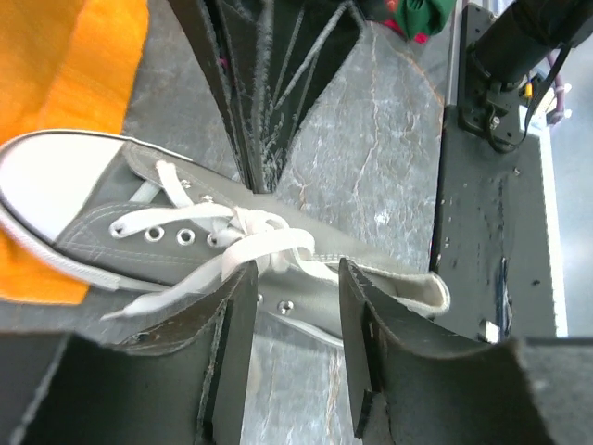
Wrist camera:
The forward offset of the grey sneaker from the gripper's fingertips along the approach axis is 41 millimeters.
The straight-line distance between the gripper tips and the white toe cap is 142 millimeters.
The side offset from the fingertips to the grey sneaker works out to 93 millimeters to the left.
